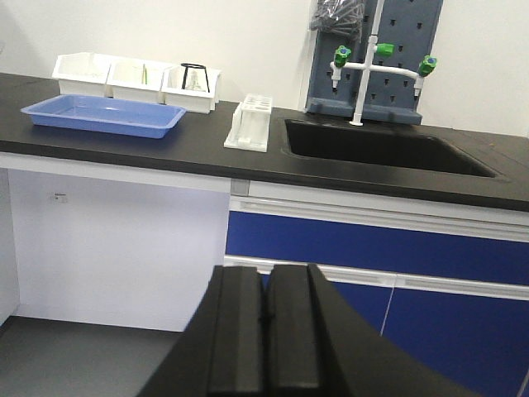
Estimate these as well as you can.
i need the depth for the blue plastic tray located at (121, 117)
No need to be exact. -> 110 centimeters
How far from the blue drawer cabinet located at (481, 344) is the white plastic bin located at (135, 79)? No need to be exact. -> 120 centimeters
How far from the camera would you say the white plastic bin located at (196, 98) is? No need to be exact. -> 123 centimeters
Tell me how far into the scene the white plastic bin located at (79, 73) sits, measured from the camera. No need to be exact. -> 131 centimeters
